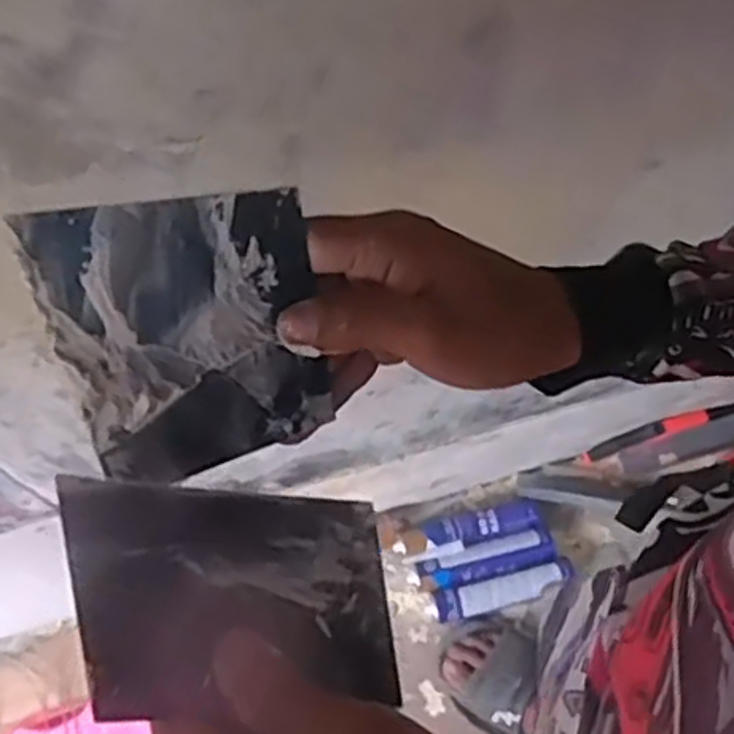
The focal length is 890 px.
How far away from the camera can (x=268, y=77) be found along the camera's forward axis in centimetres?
37.1

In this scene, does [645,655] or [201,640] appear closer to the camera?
[201,640]

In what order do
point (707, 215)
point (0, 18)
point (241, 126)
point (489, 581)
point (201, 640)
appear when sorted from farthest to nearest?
1. point (489, 581)
2. point (707, 215)
3. point (241, 126)
4. point (201, 640)
5. point (0, 18)

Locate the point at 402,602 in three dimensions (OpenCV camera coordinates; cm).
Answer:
(5.5, 33.9, 137.5)

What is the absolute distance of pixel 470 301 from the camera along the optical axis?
0.339 metres

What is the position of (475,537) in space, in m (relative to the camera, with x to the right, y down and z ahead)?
(0.164, 0.247, 1.371)

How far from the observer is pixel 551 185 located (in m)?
0.556

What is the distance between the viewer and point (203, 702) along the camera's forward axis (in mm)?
341

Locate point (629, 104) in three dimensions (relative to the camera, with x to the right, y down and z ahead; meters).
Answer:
(0.156, -0.156, 0.500)

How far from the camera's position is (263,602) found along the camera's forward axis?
1.259 ft

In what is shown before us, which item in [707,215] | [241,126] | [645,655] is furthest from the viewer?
[707,215]

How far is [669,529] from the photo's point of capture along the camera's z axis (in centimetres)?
51.2

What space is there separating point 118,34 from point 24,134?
68 mm

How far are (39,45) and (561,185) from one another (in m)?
0.346

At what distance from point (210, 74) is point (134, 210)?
0.275 ft

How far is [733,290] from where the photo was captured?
373mm

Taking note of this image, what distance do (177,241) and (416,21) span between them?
145 mm

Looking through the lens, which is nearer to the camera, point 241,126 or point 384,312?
point 384,312

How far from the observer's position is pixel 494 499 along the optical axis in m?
1.400

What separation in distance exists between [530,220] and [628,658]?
273 mm

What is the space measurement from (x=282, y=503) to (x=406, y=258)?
0.476 feet

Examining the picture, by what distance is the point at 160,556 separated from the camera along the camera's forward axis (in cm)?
37.5
